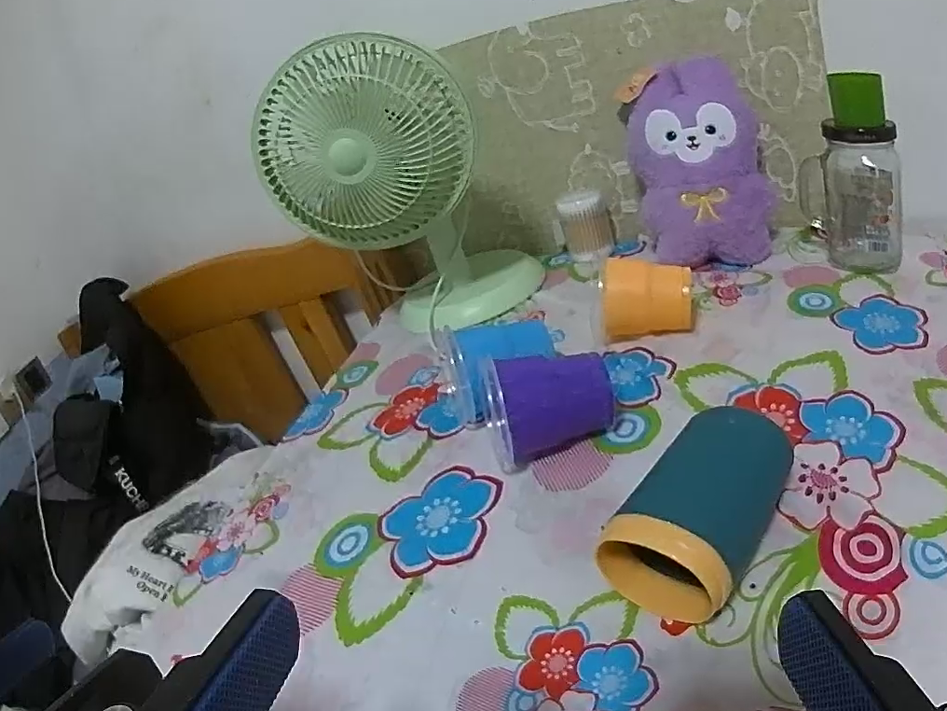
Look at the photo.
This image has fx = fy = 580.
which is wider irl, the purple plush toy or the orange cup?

the purple plush toy

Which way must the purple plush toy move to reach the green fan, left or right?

left

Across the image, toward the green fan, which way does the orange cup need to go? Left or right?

left

